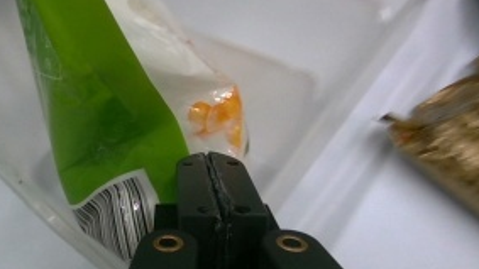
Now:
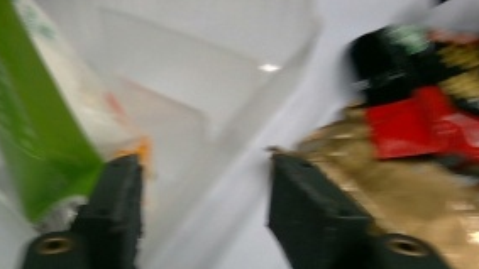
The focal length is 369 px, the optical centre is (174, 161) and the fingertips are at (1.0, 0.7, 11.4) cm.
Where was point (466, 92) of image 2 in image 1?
out of view
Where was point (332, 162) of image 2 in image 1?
[474, 135]
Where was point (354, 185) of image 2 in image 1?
out of view
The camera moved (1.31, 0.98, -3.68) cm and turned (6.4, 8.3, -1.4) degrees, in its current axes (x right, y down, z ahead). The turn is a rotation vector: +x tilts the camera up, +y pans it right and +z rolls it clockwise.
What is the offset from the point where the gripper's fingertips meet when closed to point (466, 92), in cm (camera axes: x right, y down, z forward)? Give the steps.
Same point in image 1: out of view, so can't triangulate
Depth by eye ≈ 23.0 cm
Right of the camera ≈ 18.4 cm
Down from the camera ≈ -4.4 cm
Offset = (right, down, depth) − fingertips = (18.4, -4.4, 23.0) − (1.0, 0.7, 11.4) = (17.4, -5.1, 11.6) cm
If I closed now, would that point be between the fingertips? no
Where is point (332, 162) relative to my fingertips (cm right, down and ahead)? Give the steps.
Same point in image 1: (474, 135)
Lens distortion: small
With the camera's turn undone = (474, 135) rotated by (-6.4, -8.3, 1.4) degrees = (394, 183)
Parallax in x = 394 − 332 = 62 px
Pixels from centre = 394 − 174 = 220 px
Depth = (focal length × move right − pixels from centre × move ahead) ÷ parallax = (369 × 1.31 − 220 × (-3.68)) ÷ 62 = (483.39 − (-809.6)) ÷ 62 = 1292.99 ÷ 62 = 20.9 cm
Right of the camera = (x − centre x) × depth ÷ focal length = (332 − 174) × 20.9 ÷ 369 = 8.9 cm
Down from the camera = (y − centre y) × depth ÷ focal length = (162 − 161) × 20.9 ÷ 369 = 0.1 cm
Offset = (right, down, depth) − fingertips = (8.9, 0.1, 20.9) − (1.0, 0.7, 11.4) = (7.9, -0.6, 9.5) cm
If I closed now, would that point be between the fingertips? no
